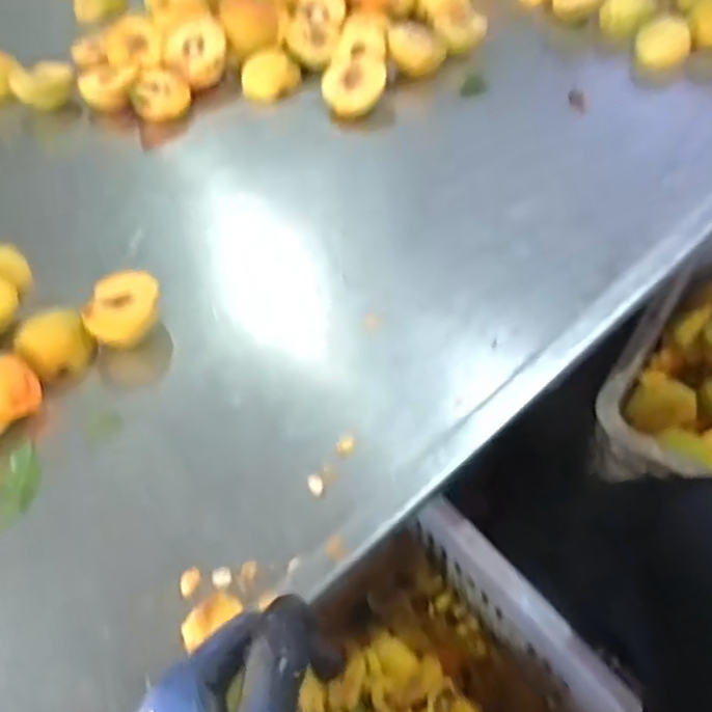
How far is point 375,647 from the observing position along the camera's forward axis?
66.3cm

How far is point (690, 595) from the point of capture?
478 mm

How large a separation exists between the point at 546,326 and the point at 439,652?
30.8cm

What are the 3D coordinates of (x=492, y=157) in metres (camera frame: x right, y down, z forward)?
(0.134, -0.196, 0.719)

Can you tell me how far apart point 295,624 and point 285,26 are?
687 millimetres

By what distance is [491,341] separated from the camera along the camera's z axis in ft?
1.880

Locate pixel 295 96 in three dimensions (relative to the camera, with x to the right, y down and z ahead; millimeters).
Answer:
(-65, -279, 782)

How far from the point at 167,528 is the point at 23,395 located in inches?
6.04

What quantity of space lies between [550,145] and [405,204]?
158 mm

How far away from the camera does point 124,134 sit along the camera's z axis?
77.4 cm

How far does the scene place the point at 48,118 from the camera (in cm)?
81.0

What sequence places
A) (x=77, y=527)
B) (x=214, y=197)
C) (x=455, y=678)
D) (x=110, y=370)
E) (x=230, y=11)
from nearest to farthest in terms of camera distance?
(x=77, y=527)
(x=110, y=370)
(x=455, y=678)
(x=214, y=197)
(x=230, y=11)

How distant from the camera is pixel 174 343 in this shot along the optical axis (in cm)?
60.0

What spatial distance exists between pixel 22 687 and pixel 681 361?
681mm

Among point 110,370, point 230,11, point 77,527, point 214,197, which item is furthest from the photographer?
point 230,11

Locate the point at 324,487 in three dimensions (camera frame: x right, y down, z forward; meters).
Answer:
(-0.022, 0.090, 0.498)

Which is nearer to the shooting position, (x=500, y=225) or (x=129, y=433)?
(x=129, y=433)

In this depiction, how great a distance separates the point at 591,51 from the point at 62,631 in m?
0.758

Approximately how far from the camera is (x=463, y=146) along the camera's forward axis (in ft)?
2.389

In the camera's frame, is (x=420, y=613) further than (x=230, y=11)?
No

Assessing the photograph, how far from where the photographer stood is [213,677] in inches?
12.22

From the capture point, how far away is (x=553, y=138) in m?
0.719

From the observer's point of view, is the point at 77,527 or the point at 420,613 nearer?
the point at 77,527
